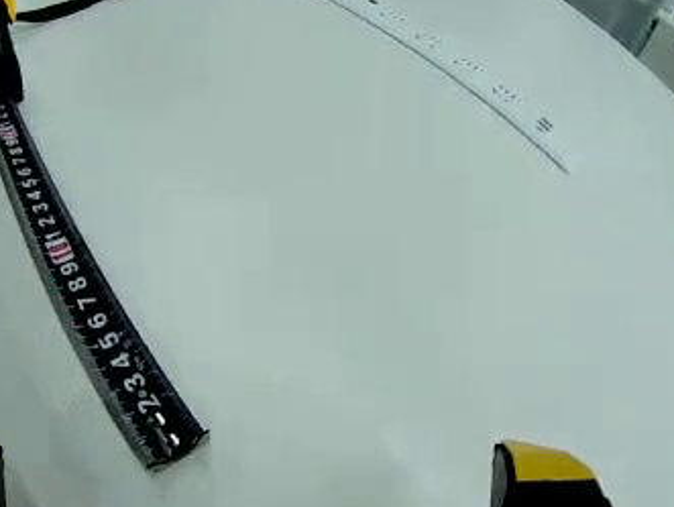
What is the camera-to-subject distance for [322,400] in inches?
6.57

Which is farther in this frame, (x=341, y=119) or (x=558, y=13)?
(x=558, y=13)

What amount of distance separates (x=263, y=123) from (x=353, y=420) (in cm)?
17.1

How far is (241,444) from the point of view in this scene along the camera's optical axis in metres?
0.149

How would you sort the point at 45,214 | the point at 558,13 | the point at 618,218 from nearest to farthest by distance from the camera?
1. the point at 45,214
2. the point at 618,218
3. the point at 558,13

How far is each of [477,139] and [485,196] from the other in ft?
0.180

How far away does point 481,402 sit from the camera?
184 millimetres

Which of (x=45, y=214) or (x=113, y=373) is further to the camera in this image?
(x=45, y=214)

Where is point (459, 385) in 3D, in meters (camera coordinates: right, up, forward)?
(0.057, -0.059, 0.185)

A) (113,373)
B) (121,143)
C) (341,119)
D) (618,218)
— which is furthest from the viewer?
(618,218)

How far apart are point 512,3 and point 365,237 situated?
1.757 feet

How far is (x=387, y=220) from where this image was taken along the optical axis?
225 millimetres

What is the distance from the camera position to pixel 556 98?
370 mm

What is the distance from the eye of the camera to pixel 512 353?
20.2 cm

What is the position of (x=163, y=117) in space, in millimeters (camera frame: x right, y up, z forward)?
(-98, 80, 227)

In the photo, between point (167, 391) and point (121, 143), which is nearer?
point (167, 391)

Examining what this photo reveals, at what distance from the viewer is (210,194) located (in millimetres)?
206

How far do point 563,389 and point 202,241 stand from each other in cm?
19.9

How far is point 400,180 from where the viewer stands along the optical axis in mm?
243

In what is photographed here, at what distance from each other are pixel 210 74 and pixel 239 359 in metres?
0.190

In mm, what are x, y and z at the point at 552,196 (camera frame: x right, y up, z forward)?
(156, 39, 279)

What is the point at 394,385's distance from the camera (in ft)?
0.583

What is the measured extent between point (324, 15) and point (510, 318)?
289 mm
